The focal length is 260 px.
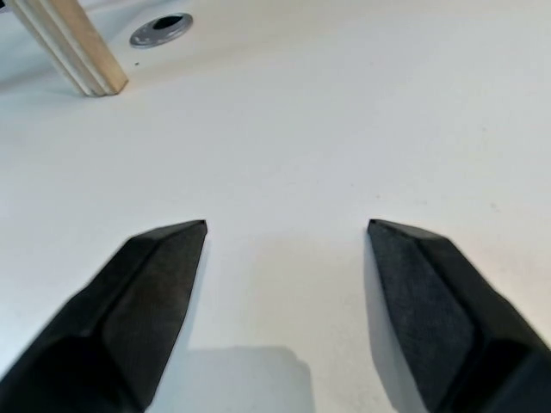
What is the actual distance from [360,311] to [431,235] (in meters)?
0.034

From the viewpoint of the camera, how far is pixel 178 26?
24.3 centimetres

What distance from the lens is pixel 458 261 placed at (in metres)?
0.064

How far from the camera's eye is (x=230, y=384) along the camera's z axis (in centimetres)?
8.2

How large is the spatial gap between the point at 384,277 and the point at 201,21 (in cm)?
28.4

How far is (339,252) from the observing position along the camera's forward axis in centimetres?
10.1

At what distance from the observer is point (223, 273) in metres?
0.103

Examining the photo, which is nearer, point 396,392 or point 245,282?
point 396,392

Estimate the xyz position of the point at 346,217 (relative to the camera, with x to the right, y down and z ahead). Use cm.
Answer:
(2.8, -0.1, 10.8)

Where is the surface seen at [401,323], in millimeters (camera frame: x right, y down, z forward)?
(35, 29, 75)

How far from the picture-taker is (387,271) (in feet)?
0.277

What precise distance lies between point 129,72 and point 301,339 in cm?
24.4

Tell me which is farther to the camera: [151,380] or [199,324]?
[199,324]

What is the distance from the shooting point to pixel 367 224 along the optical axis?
10.5cm

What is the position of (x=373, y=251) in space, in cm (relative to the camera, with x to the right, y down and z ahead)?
(3.6, 1.2, 9.9)

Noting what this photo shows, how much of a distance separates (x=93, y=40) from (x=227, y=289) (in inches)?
8.30

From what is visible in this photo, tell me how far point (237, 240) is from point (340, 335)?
0.054 meters

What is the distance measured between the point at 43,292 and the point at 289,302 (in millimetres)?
106

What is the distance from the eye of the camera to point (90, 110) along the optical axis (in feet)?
0.635

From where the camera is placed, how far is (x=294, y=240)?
0.348ft
